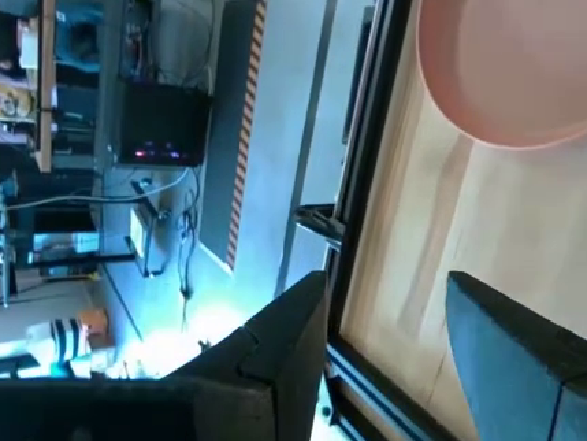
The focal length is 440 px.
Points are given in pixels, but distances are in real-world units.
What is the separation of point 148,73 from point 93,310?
3.504m

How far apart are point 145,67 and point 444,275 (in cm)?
304.6

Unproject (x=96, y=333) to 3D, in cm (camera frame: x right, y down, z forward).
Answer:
(-217.8, 126.1, 527.2)

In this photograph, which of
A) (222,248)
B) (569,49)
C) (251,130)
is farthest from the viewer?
(222,248)

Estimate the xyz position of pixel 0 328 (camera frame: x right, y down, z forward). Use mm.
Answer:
(-3207, 1186, 5335)

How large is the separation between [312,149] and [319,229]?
5.142ft

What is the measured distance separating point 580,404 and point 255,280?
2431 mm

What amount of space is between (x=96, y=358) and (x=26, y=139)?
10.154 ft

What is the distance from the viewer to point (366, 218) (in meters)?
0.418

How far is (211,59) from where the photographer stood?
281.5 centimetres

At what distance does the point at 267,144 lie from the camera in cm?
228.0

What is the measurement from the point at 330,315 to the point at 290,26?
1.902m

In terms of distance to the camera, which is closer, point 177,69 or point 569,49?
point 569,49

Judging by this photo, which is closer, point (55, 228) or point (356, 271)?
point (356, 271)

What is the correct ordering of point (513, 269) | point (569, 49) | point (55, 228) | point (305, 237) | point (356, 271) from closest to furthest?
point (569, 49) → point (513, 269) → point (356, 271) → point (305, 237) → point (55, 228)

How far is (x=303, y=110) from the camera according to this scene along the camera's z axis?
2.008 m

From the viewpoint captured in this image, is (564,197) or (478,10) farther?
(478,10)

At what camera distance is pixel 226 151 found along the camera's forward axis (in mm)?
2679

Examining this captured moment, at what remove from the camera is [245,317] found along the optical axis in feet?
8.408

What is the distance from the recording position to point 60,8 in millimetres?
2713

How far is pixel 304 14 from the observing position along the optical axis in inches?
77.45

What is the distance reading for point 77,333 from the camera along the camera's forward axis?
5189mm

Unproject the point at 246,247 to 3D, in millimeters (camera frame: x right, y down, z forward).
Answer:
(-249, 147, 2512)
